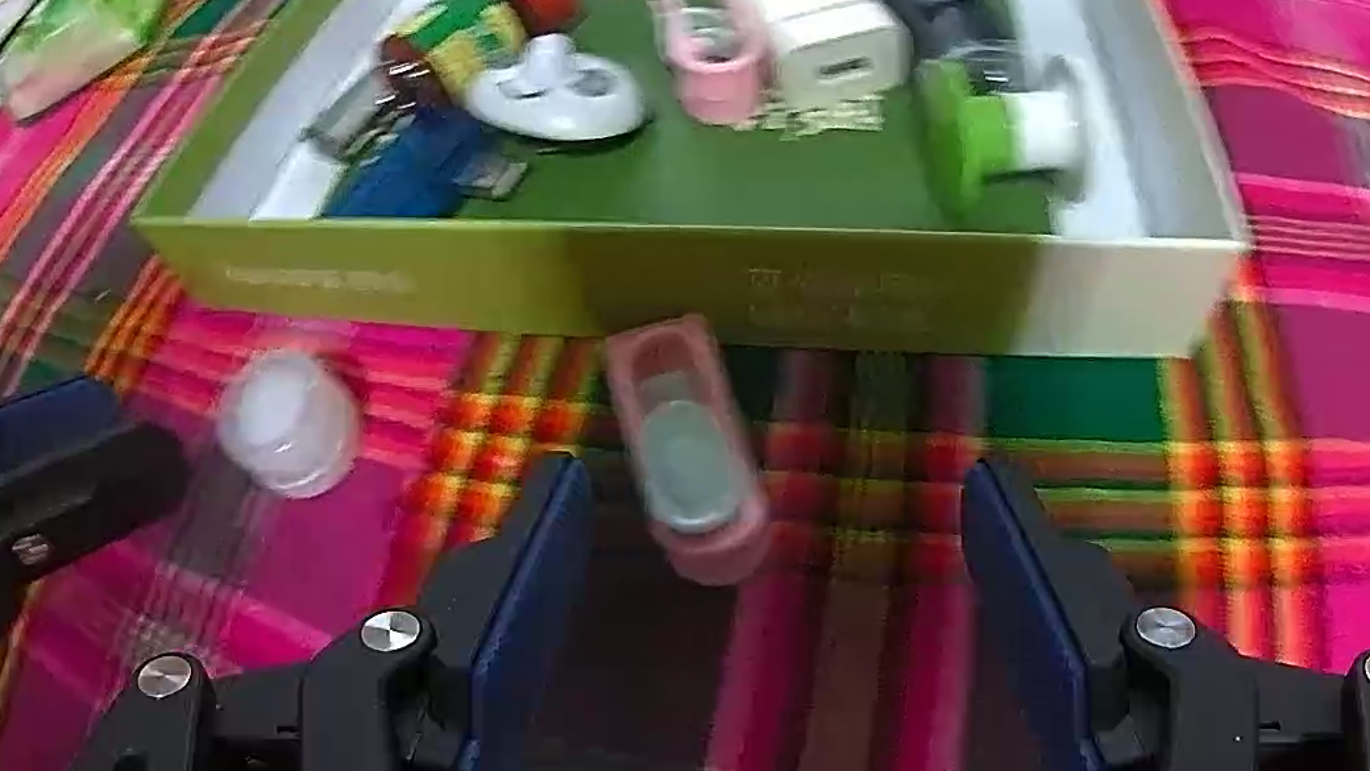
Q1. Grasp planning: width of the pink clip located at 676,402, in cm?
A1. I'd say 1.8 cm.

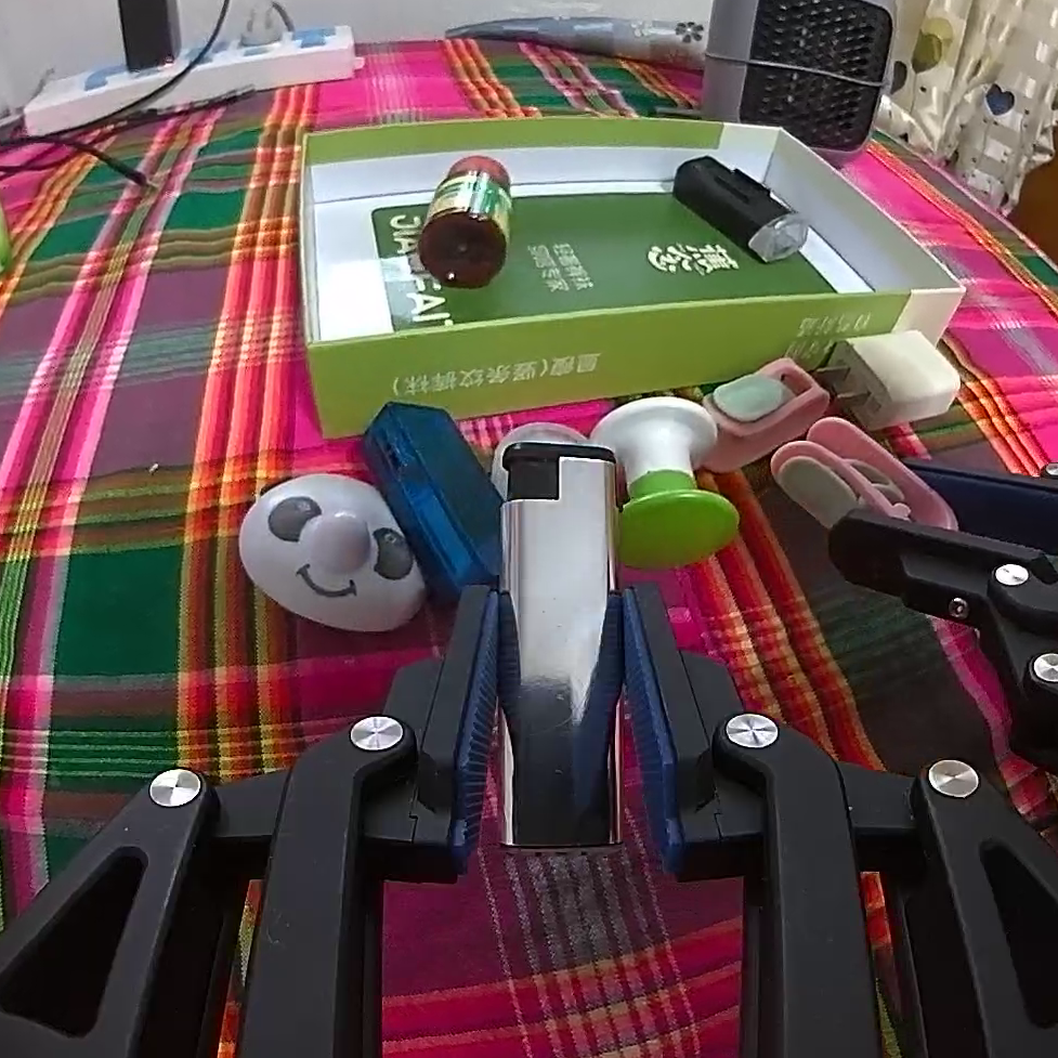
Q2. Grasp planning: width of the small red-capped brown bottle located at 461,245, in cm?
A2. I'd say 2.9 cm.

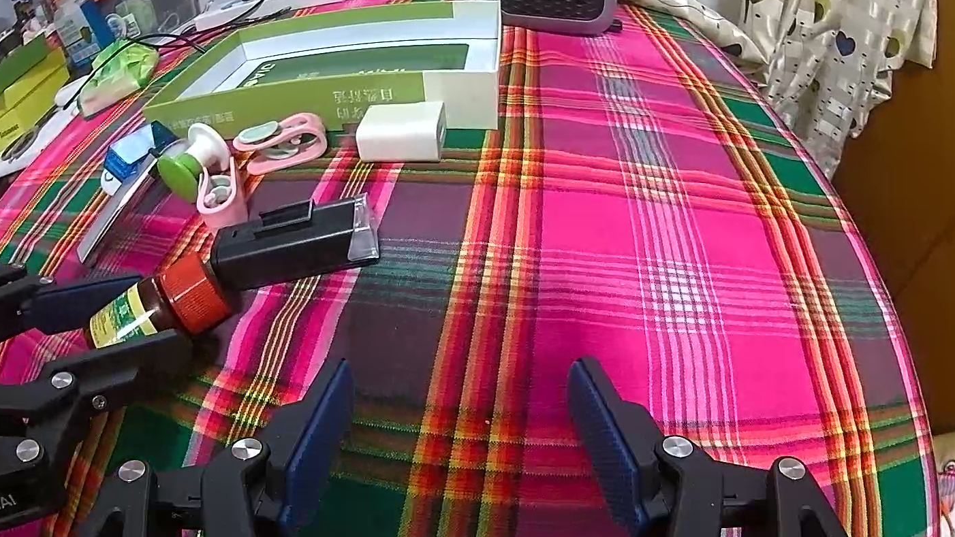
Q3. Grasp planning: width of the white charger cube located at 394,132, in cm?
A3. I'd say 4.3 cm.

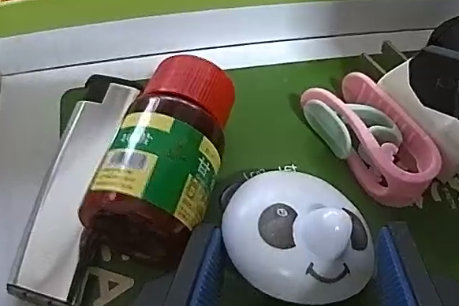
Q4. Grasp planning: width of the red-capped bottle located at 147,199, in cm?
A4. I'd say 2.9 cm.

